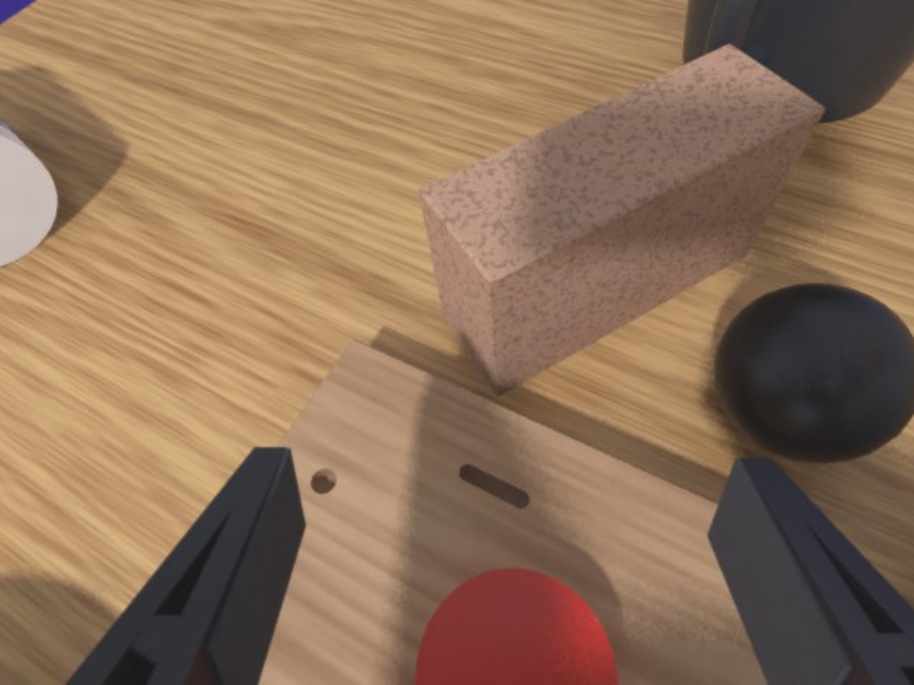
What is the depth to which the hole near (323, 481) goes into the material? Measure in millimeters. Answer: About 5 millimetres
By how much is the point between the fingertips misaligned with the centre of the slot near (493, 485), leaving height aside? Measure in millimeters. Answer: About 16 millimetres
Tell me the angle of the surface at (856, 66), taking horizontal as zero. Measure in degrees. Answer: About 83°
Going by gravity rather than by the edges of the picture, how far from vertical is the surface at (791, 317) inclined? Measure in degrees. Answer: About 56°
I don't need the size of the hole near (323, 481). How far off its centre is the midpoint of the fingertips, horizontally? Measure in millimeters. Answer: About 48 millimetres
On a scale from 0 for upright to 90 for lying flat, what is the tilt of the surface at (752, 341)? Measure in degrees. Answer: About 36°
